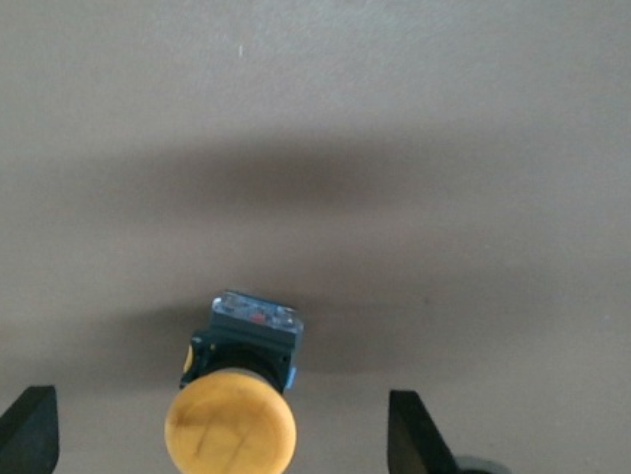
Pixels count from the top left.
**Question:** Would you say the yellow button at (230,431) or the spot at (625,220) is farther from the camera?
**Answer:** spot at (625,220)

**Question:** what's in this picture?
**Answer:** A wrist-camera view of a plain grey surface with a dark switch-like part that has a round yellow top, sitting between two black gripper fingers.

**Question:** In this picture, how far from the camera is the spot at (528,108), in inches?
**Answer:** 8.7

**Question:** Depth reading at the spot at (623,170), in inches?
**Answer:** 9.0

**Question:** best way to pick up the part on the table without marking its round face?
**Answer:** Grip the dark body from its sides.

**Question:** What's the z-distance of the spot at (513,371) from the camera, in inches?
**Answer:** 9.8

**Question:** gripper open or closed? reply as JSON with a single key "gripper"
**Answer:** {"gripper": "open"}

